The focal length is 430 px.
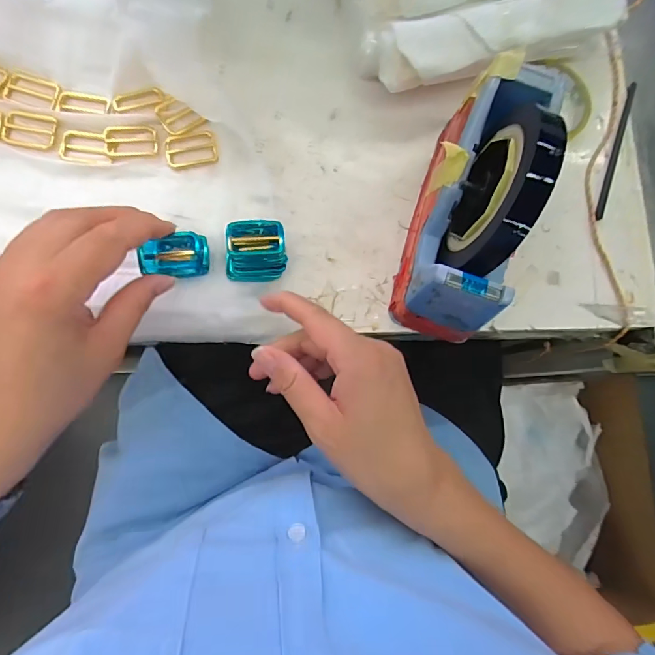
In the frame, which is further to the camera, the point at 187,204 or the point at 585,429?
the point at 585,429

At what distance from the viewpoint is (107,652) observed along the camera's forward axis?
17.1 centimetres

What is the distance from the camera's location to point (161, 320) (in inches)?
13.22

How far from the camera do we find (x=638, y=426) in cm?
75.5

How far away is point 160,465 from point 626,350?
439 mm

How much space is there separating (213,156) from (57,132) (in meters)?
0.133

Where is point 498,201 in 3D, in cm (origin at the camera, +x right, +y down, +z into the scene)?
(10.9, -8.0, 27.6)

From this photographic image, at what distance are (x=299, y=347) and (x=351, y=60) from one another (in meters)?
0.286

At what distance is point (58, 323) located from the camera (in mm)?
233

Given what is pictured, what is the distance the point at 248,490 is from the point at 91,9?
41.7cm

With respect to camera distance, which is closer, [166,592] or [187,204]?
[166,592]

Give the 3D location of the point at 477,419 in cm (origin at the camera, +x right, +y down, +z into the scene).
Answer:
(18.3, 11.2, 52.6)

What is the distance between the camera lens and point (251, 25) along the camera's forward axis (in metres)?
0.411

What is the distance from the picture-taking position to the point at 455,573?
10.72 inches

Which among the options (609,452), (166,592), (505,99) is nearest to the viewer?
(166,592)

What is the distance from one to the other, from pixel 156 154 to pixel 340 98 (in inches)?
6.93

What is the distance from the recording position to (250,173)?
38.1cm

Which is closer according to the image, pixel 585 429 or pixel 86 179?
pixel 86 179

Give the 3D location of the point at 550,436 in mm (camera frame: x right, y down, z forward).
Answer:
(436, 214, 846)

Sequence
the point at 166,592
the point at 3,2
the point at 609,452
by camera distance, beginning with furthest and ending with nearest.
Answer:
the point at 609,452 > the point at 3,2 > the point at 166,592

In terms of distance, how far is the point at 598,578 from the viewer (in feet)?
2.810

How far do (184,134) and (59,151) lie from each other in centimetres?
10.5

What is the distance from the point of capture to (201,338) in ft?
1.151
